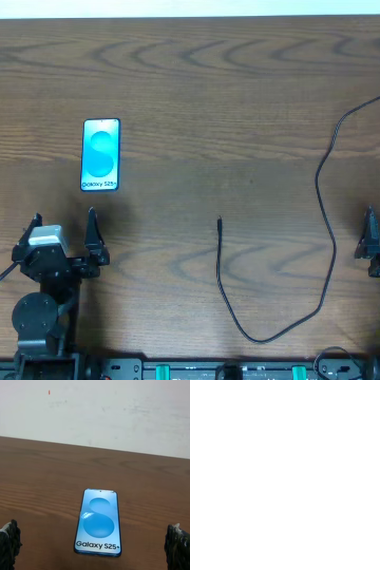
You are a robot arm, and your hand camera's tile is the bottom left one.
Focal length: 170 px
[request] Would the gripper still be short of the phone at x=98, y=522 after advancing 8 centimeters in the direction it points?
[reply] yes
